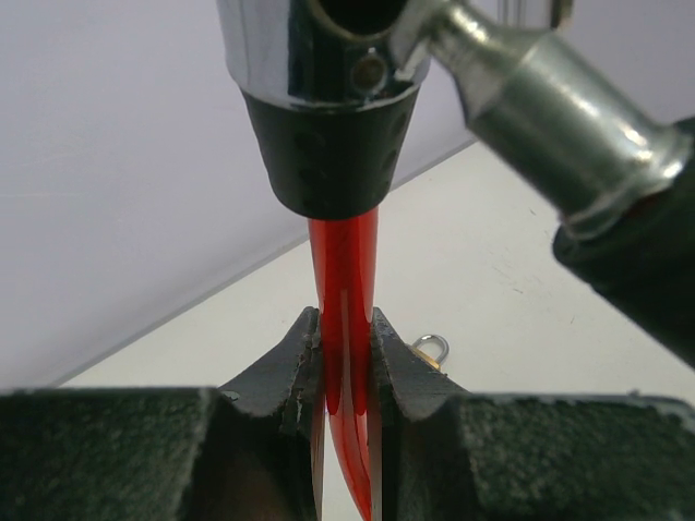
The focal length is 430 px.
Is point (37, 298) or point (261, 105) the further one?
point (37, 298)

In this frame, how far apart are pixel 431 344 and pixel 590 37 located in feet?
1.697

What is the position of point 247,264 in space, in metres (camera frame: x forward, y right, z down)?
(0.657, -0.154, 0.006)

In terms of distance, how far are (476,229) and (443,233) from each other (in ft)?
0.149

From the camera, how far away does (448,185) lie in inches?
27.14

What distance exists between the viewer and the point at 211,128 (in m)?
0.538

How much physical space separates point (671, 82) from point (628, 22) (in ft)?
0.325

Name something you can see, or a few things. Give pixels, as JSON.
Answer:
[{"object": "small metal ring", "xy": [431, 347]}, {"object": "chrome plug", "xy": [565, 131]}]

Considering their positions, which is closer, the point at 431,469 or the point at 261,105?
the point at 431,469

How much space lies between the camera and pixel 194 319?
1.939 feet

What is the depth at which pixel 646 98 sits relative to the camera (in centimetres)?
60.2

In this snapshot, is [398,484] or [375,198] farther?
[375,198]

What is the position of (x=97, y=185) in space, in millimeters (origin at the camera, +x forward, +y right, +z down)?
(497, -292, -87)

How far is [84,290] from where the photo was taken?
544 millimetres

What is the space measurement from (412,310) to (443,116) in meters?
0.392

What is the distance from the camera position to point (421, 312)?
515 mm

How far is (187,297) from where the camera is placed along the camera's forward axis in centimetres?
63.0

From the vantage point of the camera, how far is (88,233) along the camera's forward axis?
517mm
